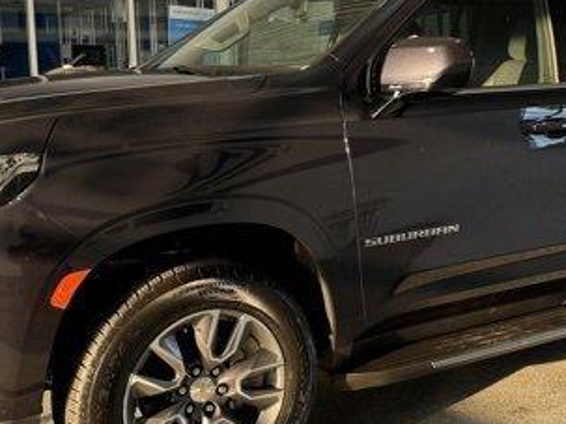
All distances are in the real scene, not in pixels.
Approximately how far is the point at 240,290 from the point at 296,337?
0.27 meters

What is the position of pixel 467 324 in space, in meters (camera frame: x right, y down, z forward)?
(0.72, 0.43, 3.24)

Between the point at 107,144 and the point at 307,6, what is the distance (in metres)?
1.39

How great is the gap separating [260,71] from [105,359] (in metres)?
1.14

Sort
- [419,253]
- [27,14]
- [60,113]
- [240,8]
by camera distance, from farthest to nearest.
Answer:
[27,14] > [240,8] > [419,253] > [60,113]

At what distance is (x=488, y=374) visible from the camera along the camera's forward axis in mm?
3978

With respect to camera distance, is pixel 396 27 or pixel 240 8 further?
pixel 240 8

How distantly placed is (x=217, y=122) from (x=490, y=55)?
131 cm

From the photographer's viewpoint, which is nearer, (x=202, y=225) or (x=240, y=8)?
(x=202, y=225)

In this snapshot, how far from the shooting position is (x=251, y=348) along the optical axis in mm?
2825

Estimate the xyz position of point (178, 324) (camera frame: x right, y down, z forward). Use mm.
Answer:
(-319, 346, 2658)

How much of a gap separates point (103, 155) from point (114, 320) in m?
0.48

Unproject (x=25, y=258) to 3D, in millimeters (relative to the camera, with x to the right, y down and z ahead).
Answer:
(-705, 129, 2409)

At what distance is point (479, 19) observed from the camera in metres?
3.36

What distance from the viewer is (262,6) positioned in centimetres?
395

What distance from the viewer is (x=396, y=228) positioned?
116 inches

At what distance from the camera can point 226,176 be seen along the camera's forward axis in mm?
2650

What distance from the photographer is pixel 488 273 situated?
3225mm

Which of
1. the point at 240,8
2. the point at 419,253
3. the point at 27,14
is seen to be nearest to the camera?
the point at 419,253

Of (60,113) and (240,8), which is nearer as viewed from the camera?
(60,113)

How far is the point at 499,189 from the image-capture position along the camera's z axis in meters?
3.17

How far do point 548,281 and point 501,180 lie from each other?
537 mm

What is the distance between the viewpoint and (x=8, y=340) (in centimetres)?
244
